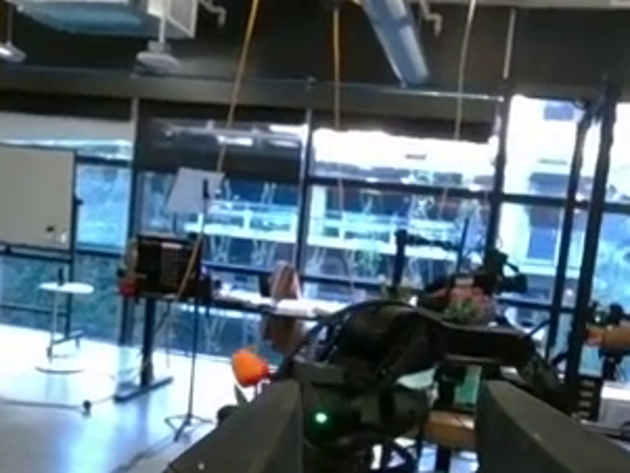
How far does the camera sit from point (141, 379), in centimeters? 498.3 cm
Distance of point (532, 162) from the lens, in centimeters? 517.5 cm
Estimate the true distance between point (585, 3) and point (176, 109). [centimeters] 324.6 cm
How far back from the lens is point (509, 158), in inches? 205.2 in
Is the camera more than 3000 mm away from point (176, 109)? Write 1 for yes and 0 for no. 1
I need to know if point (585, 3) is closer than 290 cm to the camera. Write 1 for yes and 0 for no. 0
